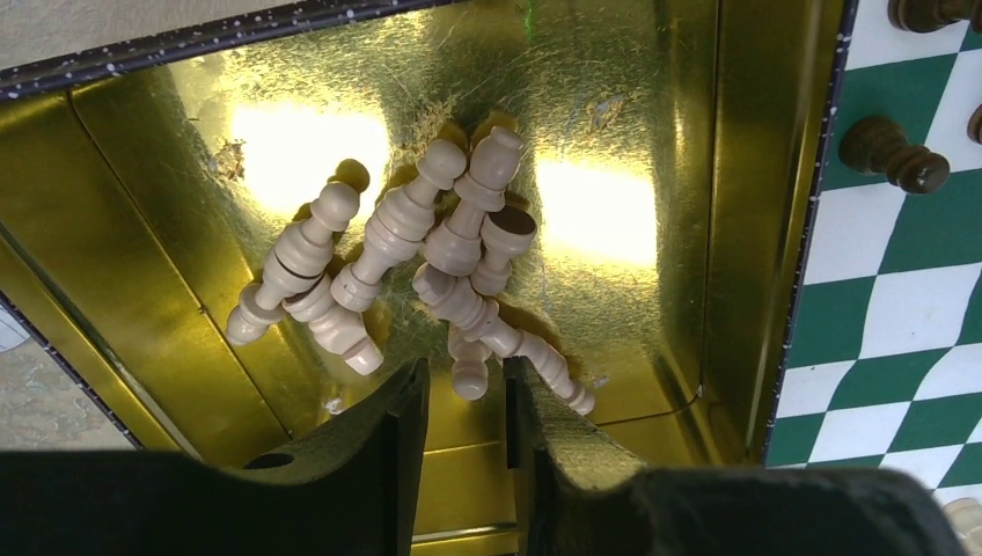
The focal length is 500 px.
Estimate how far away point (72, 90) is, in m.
0.126
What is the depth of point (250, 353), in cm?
17.7
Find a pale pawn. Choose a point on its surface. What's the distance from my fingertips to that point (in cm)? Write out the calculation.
Where the fingertips would meet: at (472, 367), depth ≈ 14.8 cm
Pale pawn: at (400, 222), depth ≈ 13.5 cm
Ahead = object depth - fingertip depth = 13.5 - 14.8 = -1.3 cm
Right of the fingertips ≈ -1.9 cm
Down from the fingertips ≈ -4.1 cm
Straight-line distance = √(ahead² + right² + down²) = √((-1.3)² + (-1.9)² + (-4.1)²) = 4.7 cm
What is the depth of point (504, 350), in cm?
16.5
